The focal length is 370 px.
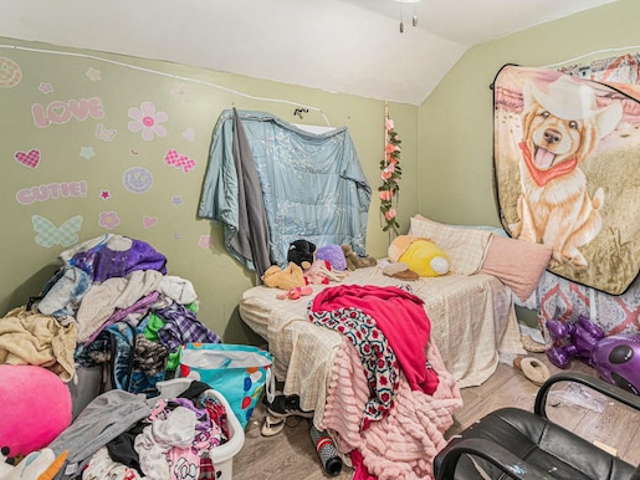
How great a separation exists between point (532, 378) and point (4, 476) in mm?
2787

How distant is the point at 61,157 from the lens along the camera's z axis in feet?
6.71

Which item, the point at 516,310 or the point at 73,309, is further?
the point at 516,310

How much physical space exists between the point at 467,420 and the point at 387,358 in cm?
72

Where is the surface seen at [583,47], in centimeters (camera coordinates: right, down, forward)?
(192, -140, 279)

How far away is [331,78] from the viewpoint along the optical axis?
3.04 meters

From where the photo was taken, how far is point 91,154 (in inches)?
84.2

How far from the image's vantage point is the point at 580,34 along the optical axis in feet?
9.15

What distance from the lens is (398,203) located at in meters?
3.76

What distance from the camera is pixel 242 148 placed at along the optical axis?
2608 mm

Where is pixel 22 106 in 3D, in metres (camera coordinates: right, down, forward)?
(-1.53, -0.69, 1.92)

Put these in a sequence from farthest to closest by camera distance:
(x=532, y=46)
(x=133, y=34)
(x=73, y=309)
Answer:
(x=532, y=46) > (x=133, y=34) > (x=73, y=309)

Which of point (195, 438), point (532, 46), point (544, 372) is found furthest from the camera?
point (532, 46)

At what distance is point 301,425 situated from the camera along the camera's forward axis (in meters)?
2.12

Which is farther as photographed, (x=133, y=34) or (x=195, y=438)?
(x=133, y=34)

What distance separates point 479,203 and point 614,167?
1.04 metres

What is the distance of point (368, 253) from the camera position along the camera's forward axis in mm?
3578

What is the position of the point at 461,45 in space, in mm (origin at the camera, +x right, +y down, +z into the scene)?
(1253, -1719, 3365)

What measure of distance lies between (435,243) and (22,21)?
3.14 metres

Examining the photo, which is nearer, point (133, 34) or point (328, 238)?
point (133, 34)

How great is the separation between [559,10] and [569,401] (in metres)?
2.71

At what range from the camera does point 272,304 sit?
240cm

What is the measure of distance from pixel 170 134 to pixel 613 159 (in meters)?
3.02
